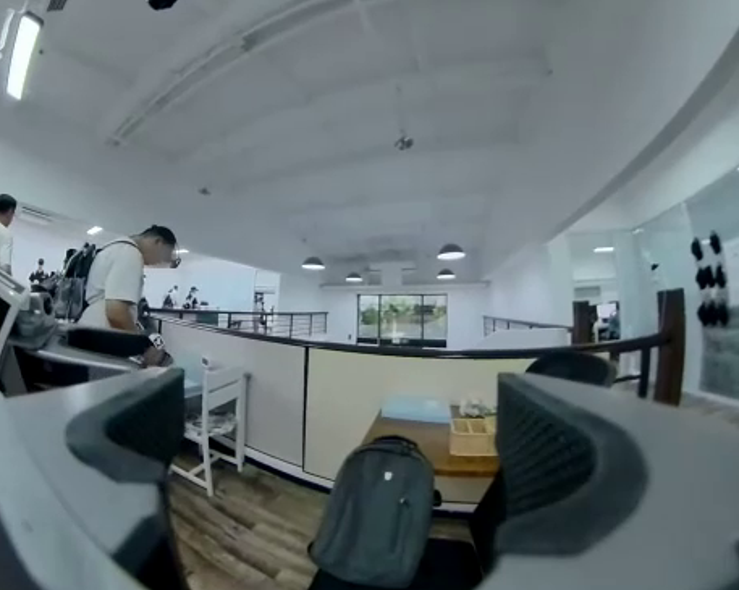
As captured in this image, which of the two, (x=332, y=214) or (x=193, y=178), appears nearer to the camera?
(x=193, y=178)

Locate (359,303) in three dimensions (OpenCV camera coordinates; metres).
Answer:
(-0.292, 0.258, 7.580)

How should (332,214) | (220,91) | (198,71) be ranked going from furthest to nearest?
(332,214)
(220,91)
(198,71)

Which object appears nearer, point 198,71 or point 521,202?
point 198,71

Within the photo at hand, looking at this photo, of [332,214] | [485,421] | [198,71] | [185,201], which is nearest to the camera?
[485,421]

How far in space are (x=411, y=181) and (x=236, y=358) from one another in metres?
4.01

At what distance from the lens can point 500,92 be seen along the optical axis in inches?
83.35

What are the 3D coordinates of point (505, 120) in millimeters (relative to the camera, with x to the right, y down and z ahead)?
(1886, -2188, 2562)

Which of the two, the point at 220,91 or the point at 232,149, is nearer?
the point at 220,91

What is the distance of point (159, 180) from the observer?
112.83 inches

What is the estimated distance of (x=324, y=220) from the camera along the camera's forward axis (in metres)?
5.90

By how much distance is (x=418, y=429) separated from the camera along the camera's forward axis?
1.05m

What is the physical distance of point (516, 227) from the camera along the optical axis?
13.150ft

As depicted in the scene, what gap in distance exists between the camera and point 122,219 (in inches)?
98.05

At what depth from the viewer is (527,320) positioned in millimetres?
4408

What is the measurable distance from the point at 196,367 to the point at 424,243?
664.4cm

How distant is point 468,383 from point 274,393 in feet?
4.07

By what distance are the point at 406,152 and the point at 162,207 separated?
4182 millimetres

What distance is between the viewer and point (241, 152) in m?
3.06

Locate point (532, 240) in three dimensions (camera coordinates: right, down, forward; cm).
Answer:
(254.9, -75.8, 344.4)

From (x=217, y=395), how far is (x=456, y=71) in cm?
350.4

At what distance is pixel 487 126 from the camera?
2.72 metres

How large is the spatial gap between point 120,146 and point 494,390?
522.7cm
